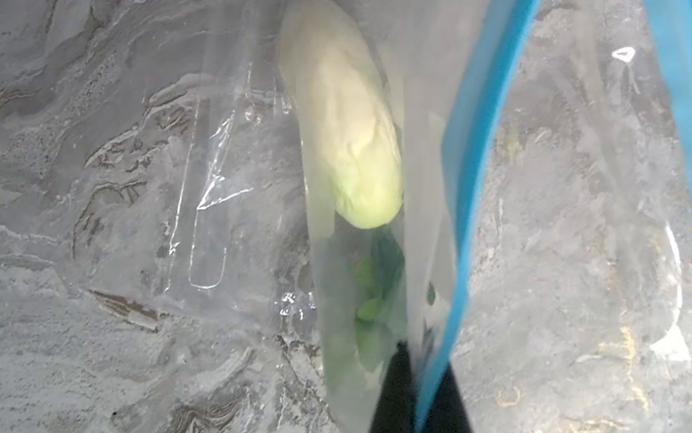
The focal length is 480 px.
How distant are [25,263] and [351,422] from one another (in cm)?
23.1

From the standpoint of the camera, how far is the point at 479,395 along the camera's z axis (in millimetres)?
300

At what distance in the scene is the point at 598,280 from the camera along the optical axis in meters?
0.273

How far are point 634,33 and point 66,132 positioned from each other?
36.8 cm

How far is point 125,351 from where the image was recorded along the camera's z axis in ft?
1.150

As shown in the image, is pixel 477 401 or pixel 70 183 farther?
pixel 70 183

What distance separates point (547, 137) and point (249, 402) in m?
0.238

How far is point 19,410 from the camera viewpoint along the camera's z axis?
0.372 meters

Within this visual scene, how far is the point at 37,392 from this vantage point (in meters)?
0.368

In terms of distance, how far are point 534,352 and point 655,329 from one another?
7.1 centimetres

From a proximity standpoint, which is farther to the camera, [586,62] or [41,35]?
[41,35]

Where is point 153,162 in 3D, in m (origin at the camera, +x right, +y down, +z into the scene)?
(-0.121, -0.036, 0.332)

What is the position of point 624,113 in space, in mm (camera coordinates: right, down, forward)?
(166, -56, 256)

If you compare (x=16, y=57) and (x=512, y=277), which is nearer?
(x=512, y=277)

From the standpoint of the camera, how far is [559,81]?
26.3cm

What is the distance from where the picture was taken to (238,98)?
313 mm

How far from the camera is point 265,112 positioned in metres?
0.310

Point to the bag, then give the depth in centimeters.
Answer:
(567, 263), 27.6 centimeters
